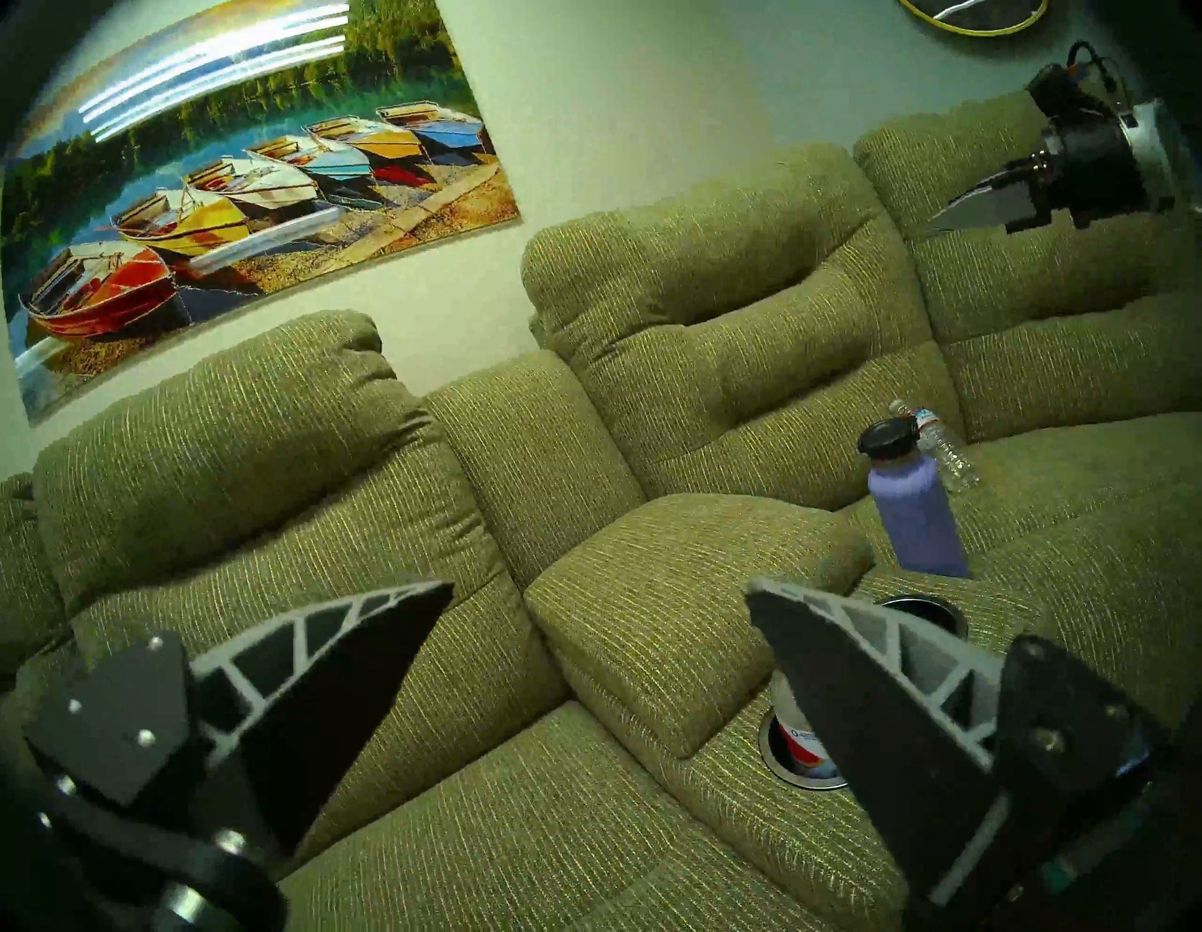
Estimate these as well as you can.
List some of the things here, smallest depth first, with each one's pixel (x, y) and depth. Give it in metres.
white bottle: [811, 758]; 0.315 m
purple water bottle: [911, 500]; 0.425 m
green striped sofa: [573, 743]; 0.528 m
clear plastic bottle: [937, 440]; 0.654 m
boat picture: [257, 184]; 0.807 m
boat picture: [323, 160]; 0.866 m
boat picture: [380, 140]; 0.917 m

